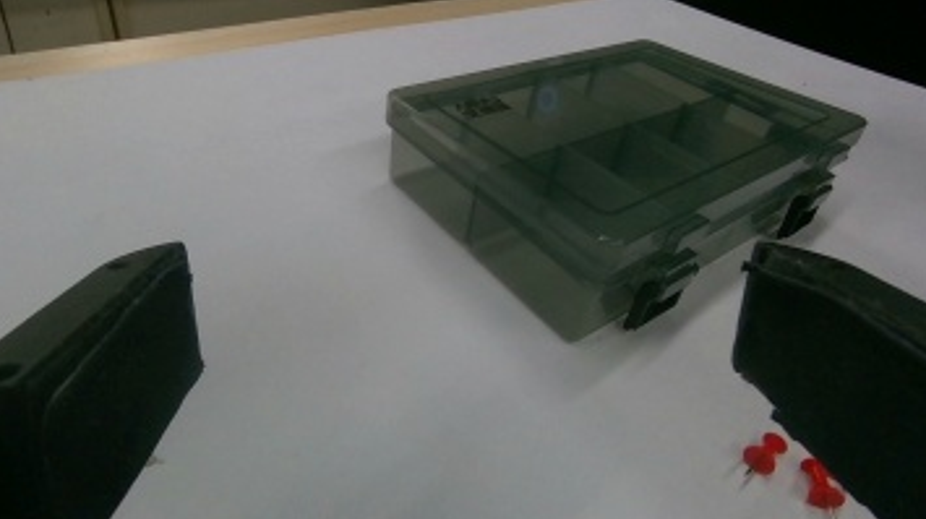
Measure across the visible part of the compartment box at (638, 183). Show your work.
Physical size: about 20.6 cm
Edges: (438, 223), (853, 142)
Apparent size = sqrt((853 - 438)^2 + (223 - 142)^2) = 423 px
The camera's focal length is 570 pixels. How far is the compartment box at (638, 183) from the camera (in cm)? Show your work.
Distance from the camera = focal length * physical size / apparent size = 570 * 20.6 / 423 = 27.8 cm
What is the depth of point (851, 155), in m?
0.360
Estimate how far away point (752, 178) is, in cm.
22.8
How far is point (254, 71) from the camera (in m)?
0.368
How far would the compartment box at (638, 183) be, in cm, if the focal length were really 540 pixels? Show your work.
Distance from the camera = focal length * physical size / apparent size = 540 * 20.6 / 423 = 26.3 cm
